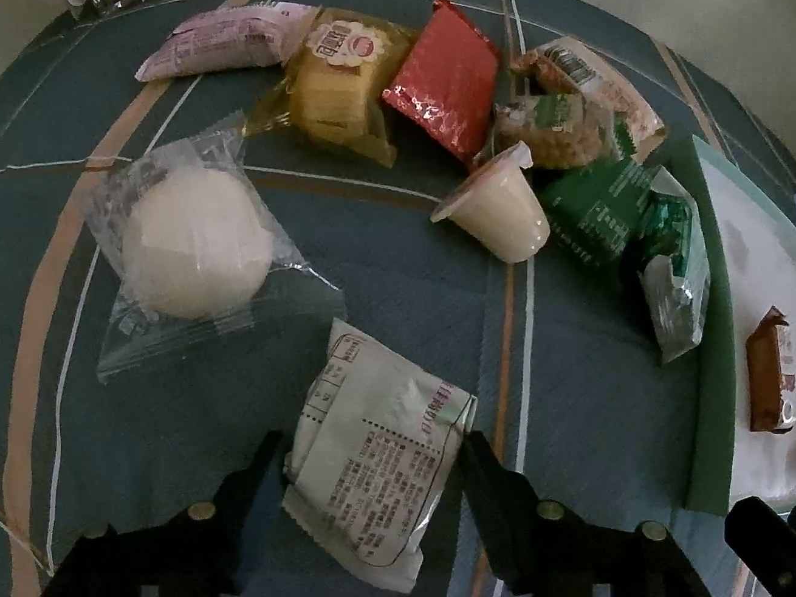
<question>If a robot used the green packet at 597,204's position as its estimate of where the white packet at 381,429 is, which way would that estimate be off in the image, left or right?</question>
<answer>Right.</answer>
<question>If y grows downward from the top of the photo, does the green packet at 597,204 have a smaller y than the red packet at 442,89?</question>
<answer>No.</answer>
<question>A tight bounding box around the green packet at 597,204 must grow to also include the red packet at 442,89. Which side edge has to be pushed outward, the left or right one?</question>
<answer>Left.</answer>
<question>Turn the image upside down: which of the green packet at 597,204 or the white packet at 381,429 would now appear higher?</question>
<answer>The white packet.</answer>
